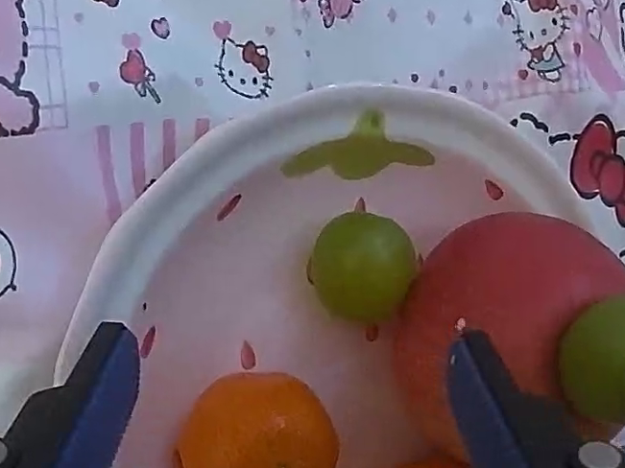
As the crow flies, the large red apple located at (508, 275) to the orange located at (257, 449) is 7.8 centimetres.
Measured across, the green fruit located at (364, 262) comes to 3.0 centimetres.
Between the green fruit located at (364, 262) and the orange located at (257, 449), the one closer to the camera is the orange.
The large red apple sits 14.6 centimetres from the camera.
